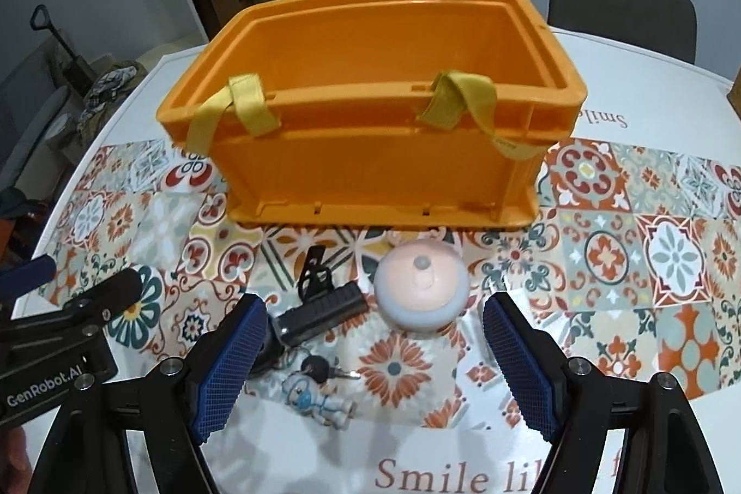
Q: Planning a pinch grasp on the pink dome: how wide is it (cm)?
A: 7.0cm
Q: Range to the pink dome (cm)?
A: 22.9cm
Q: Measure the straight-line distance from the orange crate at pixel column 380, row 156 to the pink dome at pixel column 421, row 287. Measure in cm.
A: 9.5cm
